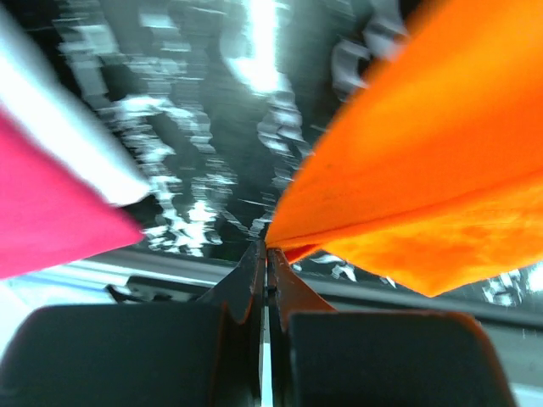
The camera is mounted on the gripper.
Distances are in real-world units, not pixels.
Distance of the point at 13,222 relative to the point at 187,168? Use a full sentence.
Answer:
The segment joining the point at 187,168 and the point at 13,222 has a length of 11.1 centimeters.
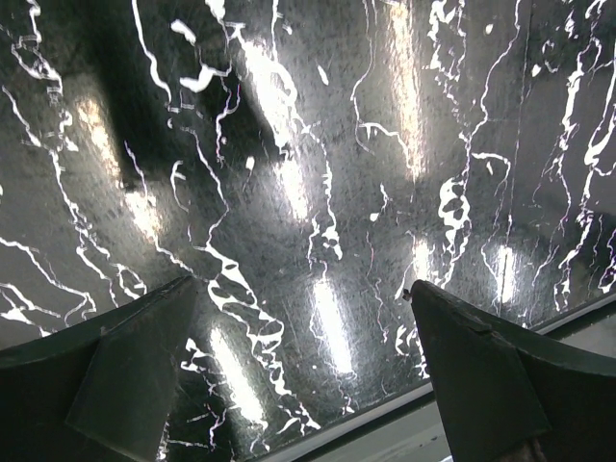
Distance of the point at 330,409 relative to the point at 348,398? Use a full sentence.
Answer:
The segment joining the point at 348,398 and the point at 330,409 has a length of 1.9 centimeters.
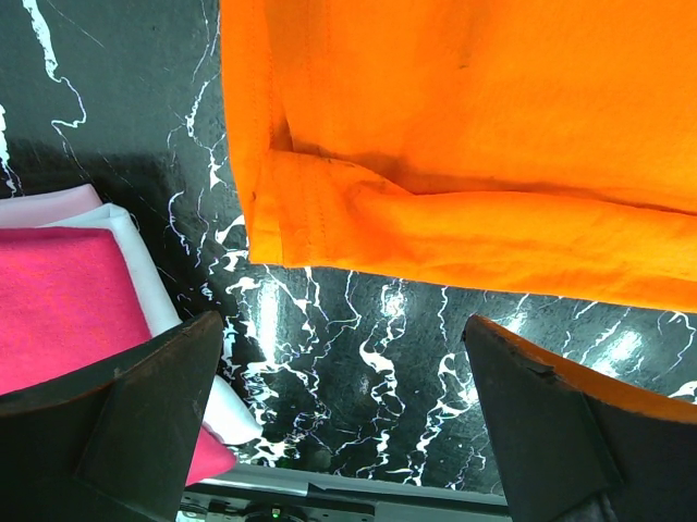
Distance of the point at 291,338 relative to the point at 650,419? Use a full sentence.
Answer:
The segment joining the point at 650,419 and the point at 291,338 has a length of 23.0 centimeters.
